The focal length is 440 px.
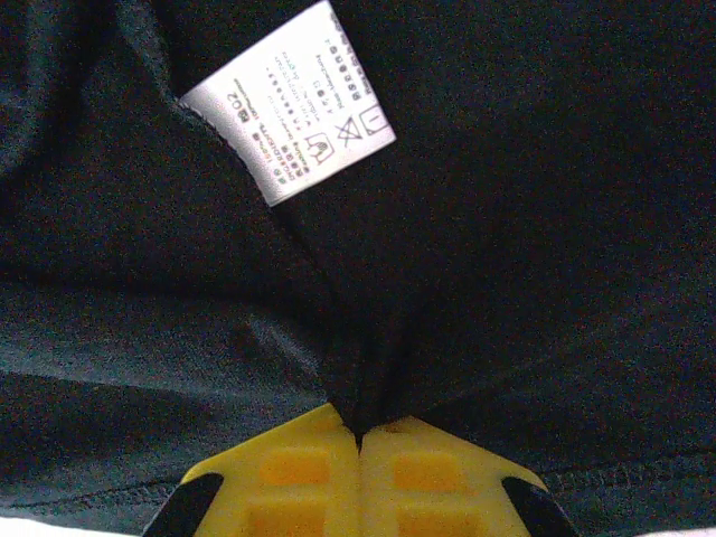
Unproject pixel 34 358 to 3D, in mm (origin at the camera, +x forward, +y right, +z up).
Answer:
(103, -76, -21)

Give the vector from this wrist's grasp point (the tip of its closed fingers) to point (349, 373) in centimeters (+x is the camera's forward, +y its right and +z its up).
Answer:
(-0.5, -0.3, 1.3)

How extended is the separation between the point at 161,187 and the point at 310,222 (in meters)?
0.032

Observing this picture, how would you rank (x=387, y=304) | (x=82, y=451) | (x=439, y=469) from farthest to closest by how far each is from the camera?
(x=82, y=451)
(x=387, y=304)
(x=439, y=469)

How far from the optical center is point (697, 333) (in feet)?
0.286

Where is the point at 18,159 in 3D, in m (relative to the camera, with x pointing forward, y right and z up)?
(0.093, -0.072, 0.023)

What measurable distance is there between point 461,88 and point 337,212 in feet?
0.107

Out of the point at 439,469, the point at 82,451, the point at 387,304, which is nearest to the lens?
the point at 439,469

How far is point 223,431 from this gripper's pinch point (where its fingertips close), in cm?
4.1

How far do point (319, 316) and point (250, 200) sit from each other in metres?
0.029

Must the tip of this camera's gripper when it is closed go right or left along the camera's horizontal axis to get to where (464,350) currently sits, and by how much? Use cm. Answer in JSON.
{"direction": "right", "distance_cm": 2.1}

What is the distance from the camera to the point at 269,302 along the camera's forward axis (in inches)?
3.82

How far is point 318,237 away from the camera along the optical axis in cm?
9.2

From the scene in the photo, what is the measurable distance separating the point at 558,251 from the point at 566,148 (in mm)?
20

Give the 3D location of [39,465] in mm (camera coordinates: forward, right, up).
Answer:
(123, -89, -56)

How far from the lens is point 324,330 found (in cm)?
9.6

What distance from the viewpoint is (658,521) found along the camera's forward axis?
3.82 inches

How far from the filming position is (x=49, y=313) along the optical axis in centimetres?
10.2

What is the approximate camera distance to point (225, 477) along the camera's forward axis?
63mm

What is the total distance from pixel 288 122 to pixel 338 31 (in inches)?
0.71

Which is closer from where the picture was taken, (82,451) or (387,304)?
(387,304)

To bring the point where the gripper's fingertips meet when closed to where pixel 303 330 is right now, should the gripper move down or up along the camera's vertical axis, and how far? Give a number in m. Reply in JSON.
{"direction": "up", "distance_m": 0.020}

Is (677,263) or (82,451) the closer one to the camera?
(677,263)

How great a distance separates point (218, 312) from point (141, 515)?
71 millimetres

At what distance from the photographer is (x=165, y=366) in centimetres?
9.8

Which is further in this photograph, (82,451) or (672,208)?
(82,451)

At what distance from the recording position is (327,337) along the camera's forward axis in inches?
3.75
